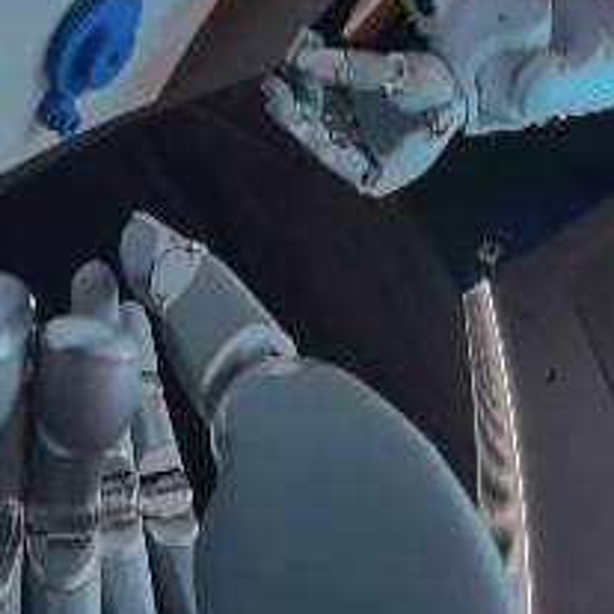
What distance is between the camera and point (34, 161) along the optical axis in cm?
22.2

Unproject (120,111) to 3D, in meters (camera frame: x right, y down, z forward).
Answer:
(-0.147, -0.137, 0.299)

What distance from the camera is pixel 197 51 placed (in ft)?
1.144

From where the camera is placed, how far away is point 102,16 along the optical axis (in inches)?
6.56

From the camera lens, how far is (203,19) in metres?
0.302

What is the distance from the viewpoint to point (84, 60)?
0.578 feet

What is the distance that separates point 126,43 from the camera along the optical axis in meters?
0.191

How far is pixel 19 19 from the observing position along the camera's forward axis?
0.425ft

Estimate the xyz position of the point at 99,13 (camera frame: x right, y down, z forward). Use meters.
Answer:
(-0.093, -0.121, 0.164)

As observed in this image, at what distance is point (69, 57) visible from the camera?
16.8 cm

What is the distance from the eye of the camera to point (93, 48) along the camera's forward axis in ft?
0.574
